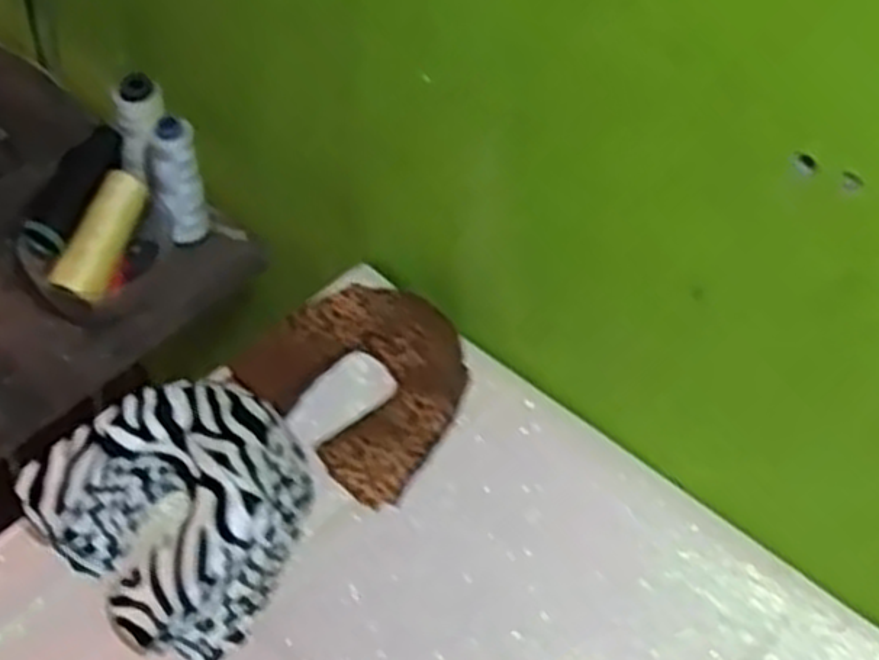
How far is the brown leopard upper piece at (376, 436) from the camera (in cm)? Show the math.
Edge pixels: (248, 347), (399, 502)
Real size: about 16.5 cm
Size in the image = sqrt((399 - 248)^2 + (502 - 347)^2) = 216 px
Focal length: about 1140 px
Depth = focal length * real size / size in the image = 1140 * 16.5 / 216 = 87.1 cm
